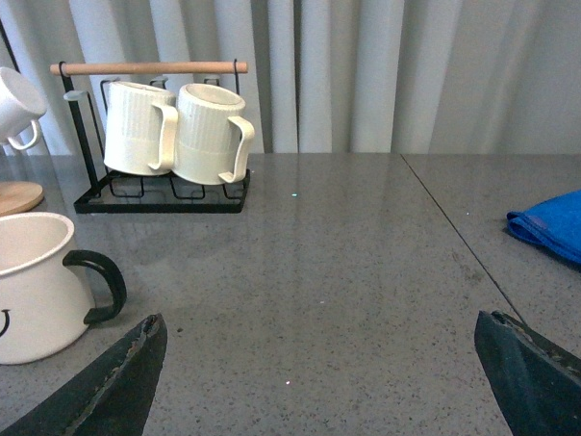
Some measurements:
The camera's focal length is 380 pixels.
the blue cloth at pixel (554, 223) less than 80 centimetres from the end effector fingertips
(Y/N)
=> Y.
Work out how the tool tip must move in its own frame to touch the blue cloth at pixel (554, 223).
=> Right by 28.3 centimetres, then down by 12.0 centimetres, then forward by 27.9 centimetres.
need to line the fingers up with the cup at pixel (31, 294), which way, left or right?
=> Left.
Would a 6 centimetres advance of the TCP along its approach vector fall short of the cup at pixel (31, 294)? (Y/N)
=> Y.
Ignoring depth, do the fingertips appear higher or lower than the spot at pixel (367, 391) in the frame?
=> Higher.
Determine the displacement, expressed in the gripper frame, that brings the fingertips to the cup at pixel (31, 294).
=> Left by 18.0 centimetres, then down by 9.7 centimetres, then forward by 13.1 centimetres.
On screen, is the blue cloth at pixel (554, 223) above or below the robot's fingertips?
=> Above.
